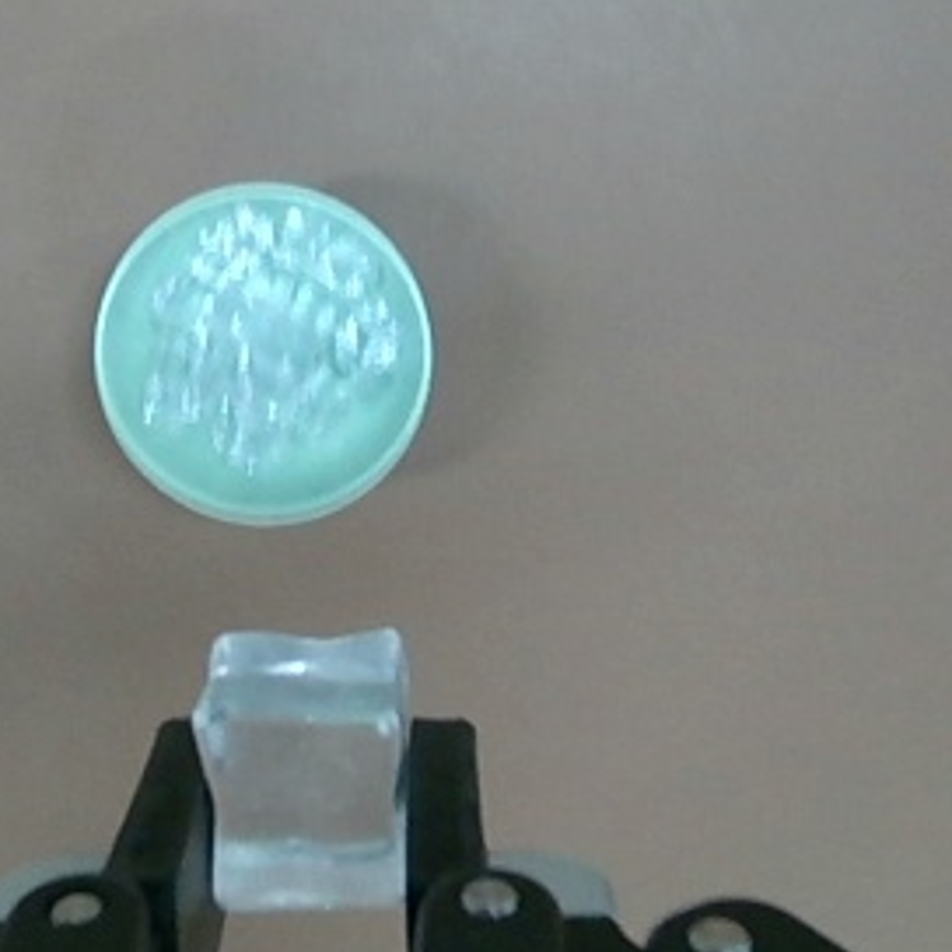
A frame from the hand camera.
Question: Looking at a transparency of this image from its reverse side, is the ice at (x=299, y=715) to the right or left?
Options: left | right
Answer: right

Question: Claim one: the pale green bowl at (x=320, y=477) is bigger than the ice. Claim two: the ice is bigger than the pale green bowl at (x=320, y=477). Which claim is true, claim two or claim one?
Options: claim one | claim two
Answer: claim one

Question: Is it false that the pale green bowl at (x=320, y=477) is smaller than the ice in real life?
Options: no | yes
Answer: yes

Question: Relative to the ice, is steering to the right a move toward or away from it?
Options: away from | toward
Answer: away from

